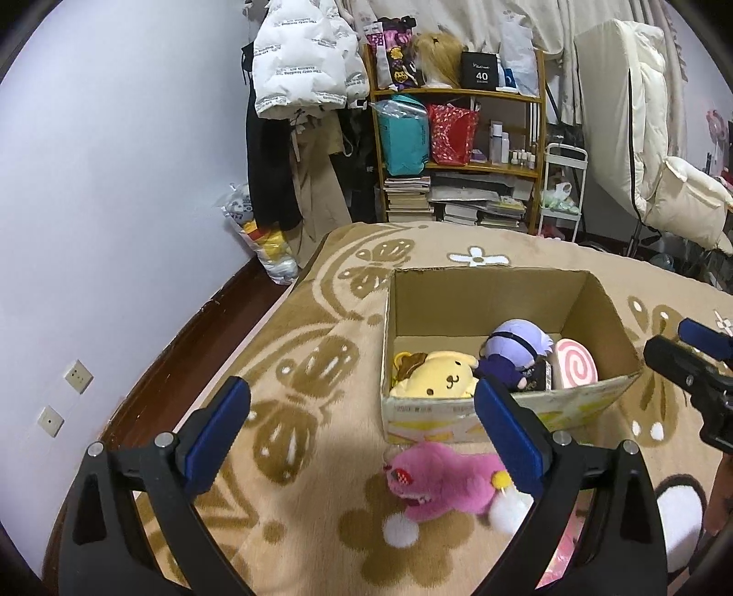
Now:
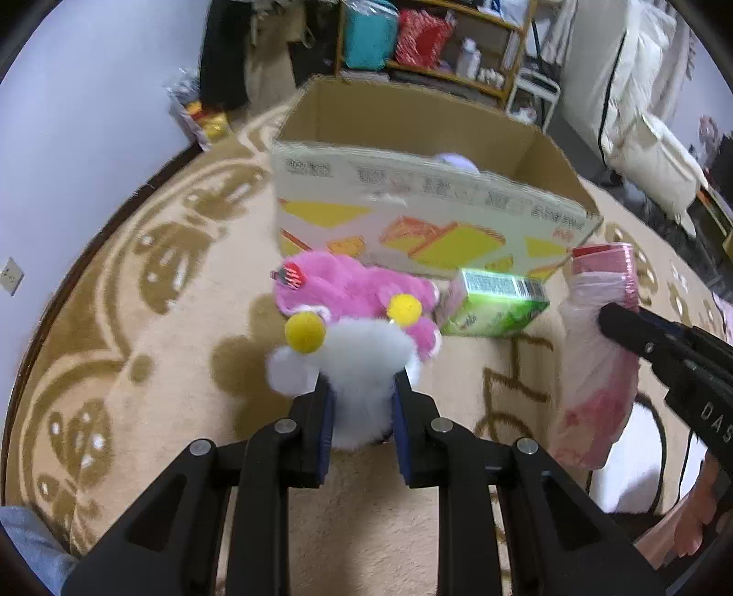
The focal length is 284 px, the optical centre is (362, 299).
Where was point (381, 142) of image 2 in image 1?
[454, 316]
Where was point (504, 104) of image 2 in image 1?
[541, 184]
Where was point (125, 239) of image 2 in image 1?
hidden
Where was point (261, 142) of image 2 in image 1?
[337, 301]
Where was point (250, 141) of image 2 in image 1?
[325, 299]
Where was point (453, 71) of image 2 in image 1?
[488, 159]
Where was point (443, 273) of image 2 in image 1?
hidden
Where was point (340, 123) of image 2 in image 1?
[416, 305]
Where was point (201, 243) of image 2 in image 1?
[306, 422]
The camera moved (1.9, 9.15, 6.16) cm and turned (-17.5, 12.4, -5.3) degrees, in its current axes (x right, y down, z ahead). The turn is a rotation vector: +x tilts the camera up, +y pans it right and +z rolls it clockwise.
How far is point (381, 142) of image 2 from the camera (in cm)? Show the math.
Same point in image 1: (454, 316)
Lens distortion: too large to triangulate
Depth by eye: about 26.5 cm
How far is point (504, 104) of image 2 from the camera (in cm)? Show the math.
Same point in image 1: (541, 184)
Lens distortion: too large to triangulate
Depth by eye: about 82.3 cm
